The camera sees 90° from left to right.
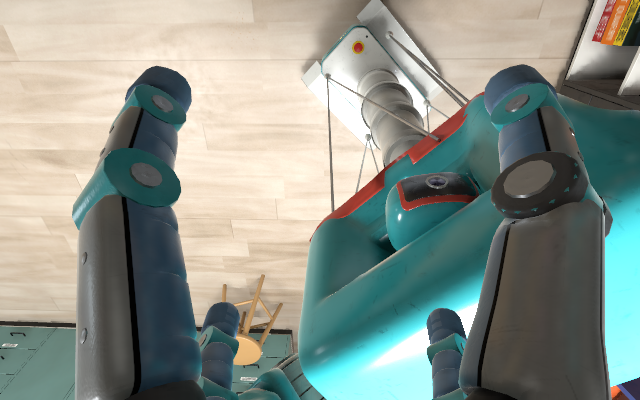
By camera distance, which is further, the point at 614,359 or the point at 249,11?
the point at 249,11

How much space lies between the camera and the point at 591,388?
0.126ft

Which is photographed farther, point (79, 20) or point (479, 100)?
point (79, 20)

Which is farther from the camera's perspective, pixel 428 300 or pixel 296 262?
pixel 296 262

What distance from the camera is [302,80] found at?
143.9 centimetres

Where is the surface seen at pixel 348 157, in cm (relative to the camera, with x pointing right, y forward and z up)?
(15.5, 173.4, 23.1)

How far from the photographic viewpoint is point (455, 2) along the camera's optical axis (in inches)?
52.93

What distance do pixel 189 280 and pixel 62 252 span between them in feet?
2.843

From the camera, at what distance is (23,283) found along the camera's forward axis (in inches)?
93.46

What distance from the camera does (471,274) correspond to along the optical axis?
27.1 centimetres

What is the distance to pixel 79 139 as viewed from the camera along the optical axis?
5.726 ft

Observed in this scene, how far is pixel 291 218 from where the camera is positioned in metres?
1.962

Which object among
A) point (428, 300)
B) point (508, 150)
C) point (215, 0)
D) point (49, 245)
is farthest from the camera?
point (49, 245)

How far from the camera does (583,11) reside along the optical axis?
1.342 m

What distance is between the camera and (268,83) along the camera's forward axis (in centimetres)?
154.9

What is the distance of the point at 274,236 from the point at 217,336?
193.3 cm

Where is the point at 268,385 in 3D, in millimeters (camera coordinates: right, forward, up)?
(-62, 384, -223)

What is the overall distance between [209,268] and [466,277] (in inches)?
85.56

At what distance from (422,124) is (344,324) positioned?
2.264ft

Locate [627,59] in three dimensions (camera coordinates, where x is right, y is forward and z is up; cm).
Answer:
(130.0, 135.1, 59.4)

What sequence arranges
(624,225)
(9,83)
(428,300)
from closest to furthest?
(624,225) → (428,300) → (9,83)

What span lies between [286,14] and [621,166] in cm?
144.9

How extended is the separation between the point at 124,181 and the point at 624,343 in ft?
1.319
